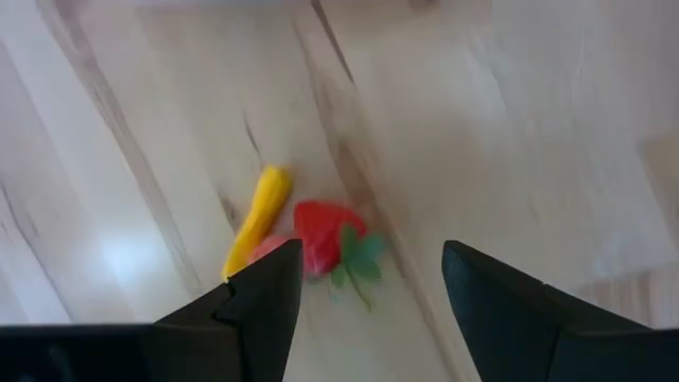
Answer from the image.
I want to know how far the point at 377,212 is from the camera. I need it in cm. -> Roughly 15.7cm
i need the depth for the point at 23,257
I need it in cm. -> Roughly 22.1cm
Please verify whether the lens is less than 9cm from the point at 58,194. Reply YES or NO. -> NO
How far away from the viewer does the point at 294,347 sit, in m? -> Roughly 0.181m
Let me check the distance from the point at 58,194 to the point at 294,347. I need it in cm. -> Roughly 16.9cm
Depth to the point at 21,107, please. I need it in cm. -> Roughly 20.1cm
